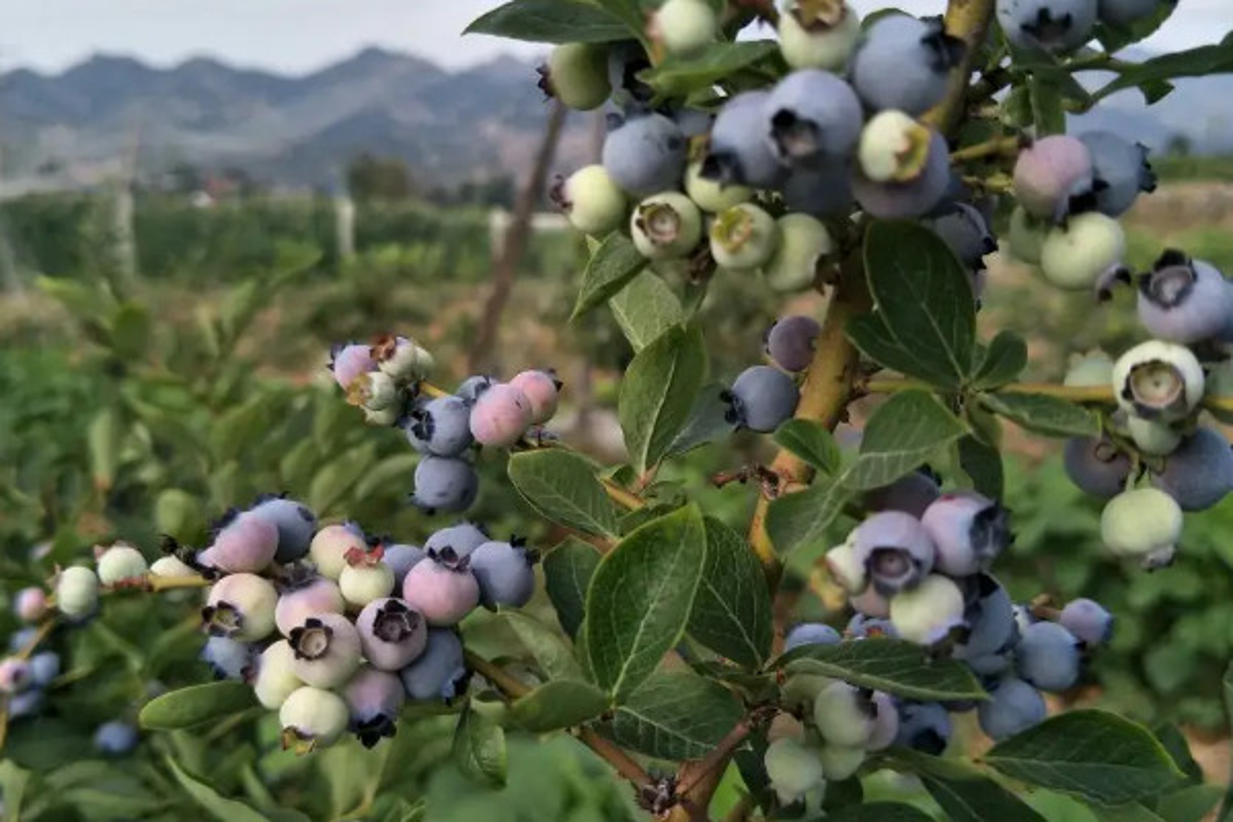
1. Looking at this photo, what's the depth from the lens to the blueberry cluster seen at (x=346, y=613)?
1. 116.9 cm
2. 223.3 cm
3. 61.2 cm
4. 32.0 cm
4
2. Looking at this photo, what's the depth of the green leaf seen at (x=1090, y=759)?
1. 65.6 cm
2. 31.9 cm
2
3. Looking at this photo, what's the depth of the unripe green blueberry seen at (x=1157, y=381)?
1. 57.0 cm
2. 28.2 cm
2
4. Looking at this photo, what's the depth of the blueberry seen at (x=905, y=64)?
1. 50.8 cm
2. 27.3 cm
2
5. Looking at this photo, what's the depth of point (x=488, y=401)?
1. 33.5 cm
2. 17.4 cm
1
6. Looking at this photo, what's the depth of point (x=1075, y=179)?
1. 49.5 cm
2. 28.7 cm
2
